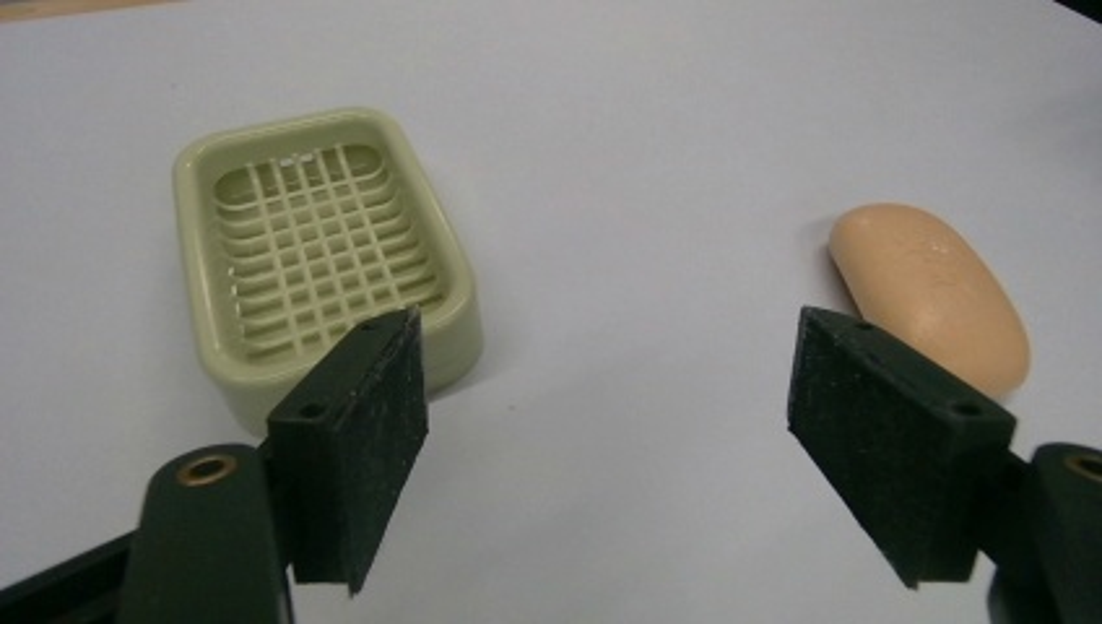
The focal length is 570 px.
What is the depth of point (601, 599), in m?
0.160
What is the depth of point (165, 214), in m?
0.233
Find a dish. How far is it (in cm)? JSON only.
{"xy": [318, 256], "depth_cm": 21.3}
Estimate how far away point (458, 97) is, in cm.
29.5
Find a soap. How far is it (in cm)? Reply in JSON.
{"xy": [931, 297], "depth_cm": 20.4}
